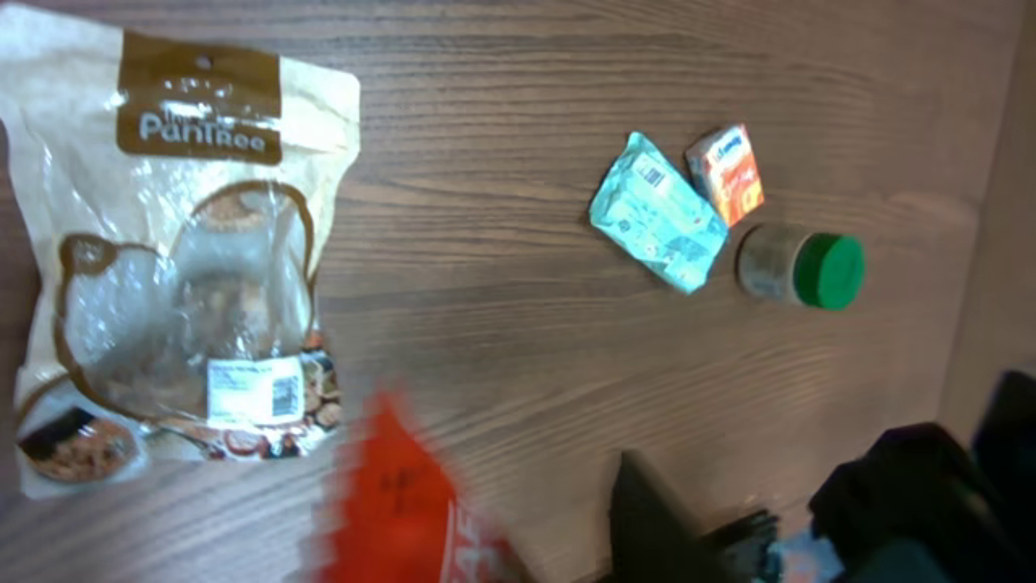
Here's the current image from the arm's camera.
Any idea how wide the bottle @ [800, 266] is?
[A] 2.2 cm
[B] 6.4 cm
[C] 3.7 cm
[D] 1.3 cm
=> [B]
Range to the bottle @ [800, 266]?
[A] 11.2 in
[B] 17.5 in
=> [B]
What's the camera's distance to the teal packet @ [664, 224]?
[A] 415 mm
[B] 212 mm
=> [A]
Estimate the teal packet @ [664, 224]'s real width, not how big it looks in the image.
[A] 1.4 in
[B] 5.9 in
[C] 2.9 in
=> [C]
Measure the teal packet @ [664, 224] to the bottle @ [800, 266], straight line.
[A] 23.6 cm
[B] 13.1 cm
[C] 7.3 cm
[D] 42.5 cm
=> [B]
